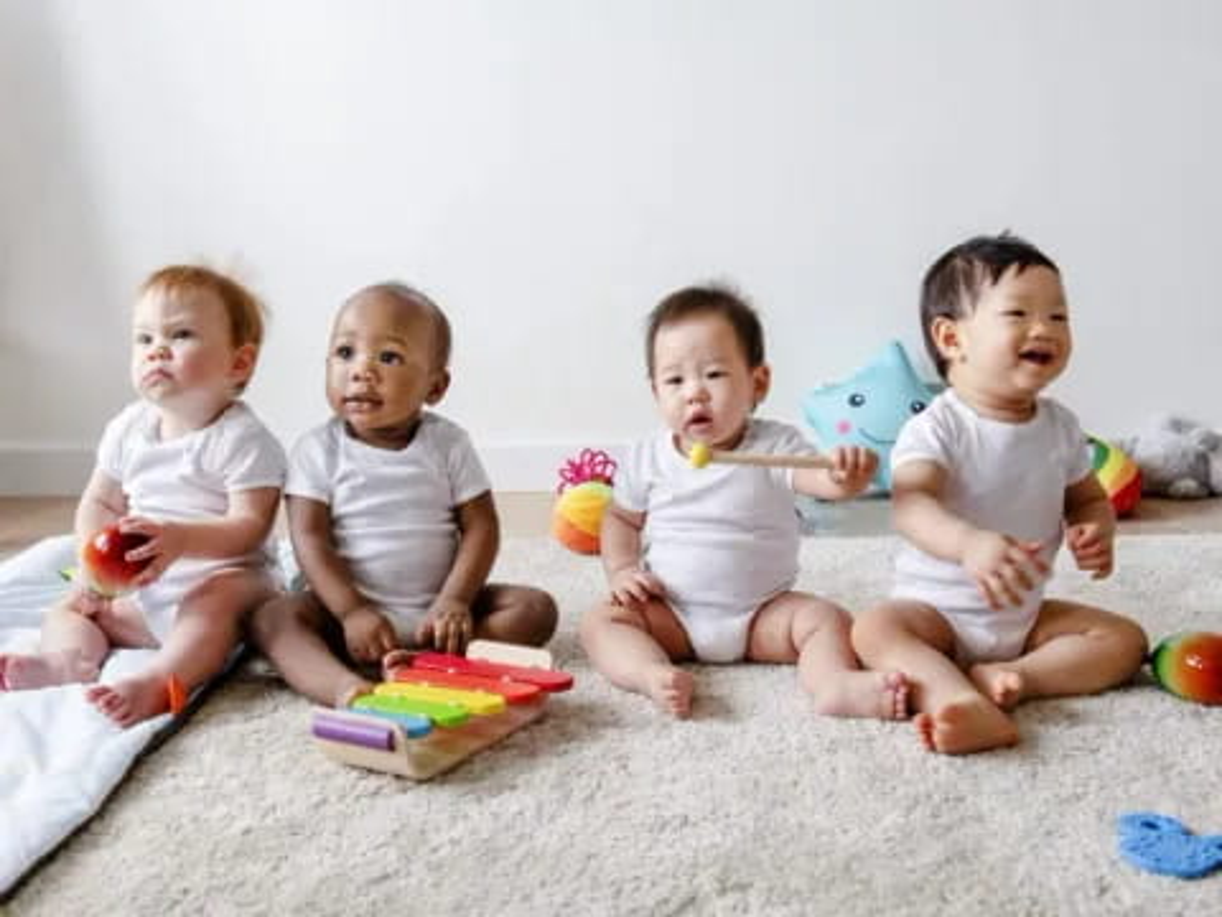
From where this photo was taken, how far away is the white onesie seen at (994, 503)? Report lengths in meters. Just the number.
2.11

